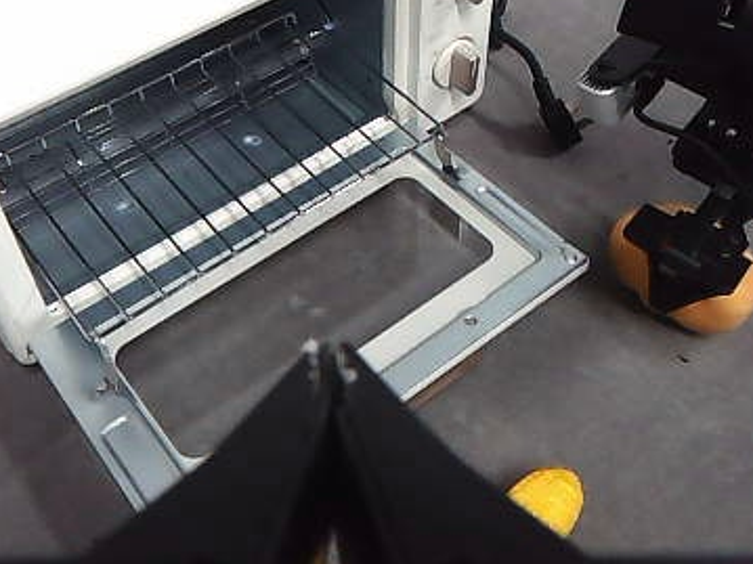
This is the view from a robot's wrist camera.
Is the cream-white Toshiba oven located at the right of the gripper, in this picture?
No
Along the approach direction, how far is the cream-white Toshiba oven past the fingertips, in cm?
35.6 cm
